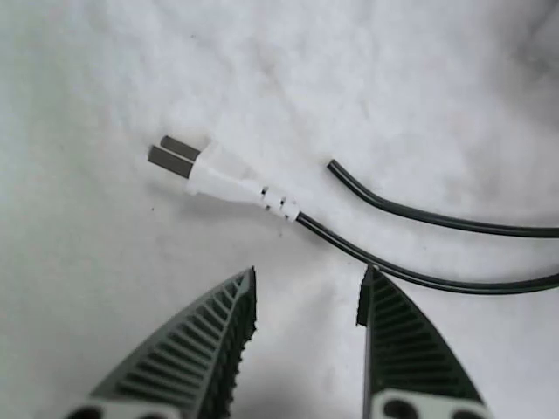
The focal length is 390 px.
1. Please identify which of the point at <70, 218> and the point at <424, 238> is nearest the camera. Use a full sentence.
Between the point at <70, 218> and the point at <424, 238>, the one more in the foreground is the point at <424, 238>.
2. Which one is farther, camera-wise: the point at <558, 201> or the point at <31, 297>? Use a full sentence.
Of the point at <558, 201> and the point at <31, 297>, the one with the larger depth is the point at <31, 297>.
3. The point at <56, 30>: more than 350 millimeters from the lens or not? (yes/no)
no
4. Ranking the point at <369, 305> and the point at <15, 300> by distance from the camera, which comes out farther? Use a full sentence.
Given the point at <369, 305> and the point at <15, 300>, the farther one from the lens is the point at <15, 300>.
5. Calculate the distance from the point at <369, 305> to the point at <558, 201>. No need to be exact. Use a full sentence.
distance from the point at <369, 305> to the point at <558, 201> is roughly 75 millimeters
